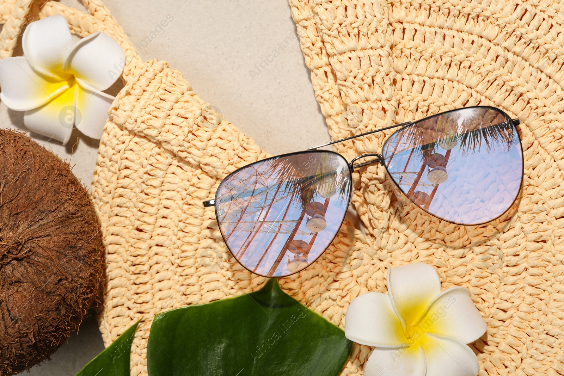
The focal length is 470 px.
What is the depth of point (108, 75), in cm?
22.3
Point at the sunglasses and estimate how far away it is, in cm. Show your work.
Position in the image: (323, 187)
Endpoints: (219, 225), (519, 146)
Apparent size = √((519 − 219)² + (225 − 146)²) = 310 px
Physical size ≈ 13.5 cm
Depth = focal length × physical size / apparent size = 470 × 13.5 / 310 = 20.5 cm
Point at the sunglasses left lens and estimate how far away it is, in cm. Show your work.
Position in the image: (283, 211)
Endpoints: (228, 247), (347, 167)
Apparent size = √((347 − 228)² + (247 − 167)²) = 143 px
Physical size ≈ 6.2 cm
Depth = focal length × physical size / apparent size = 470 × 6.2 / 143 = 20.4 cm
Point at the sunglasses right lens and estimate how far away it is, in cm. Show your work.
Position in the image: (458, 164)
Endpoints: (384, 158), (521, 168)
Apparent size = √((521 − 384)² + (168 − 158)²) = 137 px
Physical size ≈ 6.0 cm
Depth = focal length × physical size / apparent size = 470 × 6.0 / 137 = 20.6 cm
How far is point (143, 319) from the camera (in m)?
0.216
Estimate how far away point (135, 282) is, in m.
0.218
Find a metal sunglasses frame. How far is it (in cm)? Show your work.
Position in the image: (363, 164)
Endpoints: (216, 216), (519, 124)
Apparent size = √((519 − 216)² + (216 − 124)²) = 317 px
Physical size ≈ 13.8 cm
Depth = focal length × physical size / apparent size = 470 × 13.8 / 317 = 20.5 cm
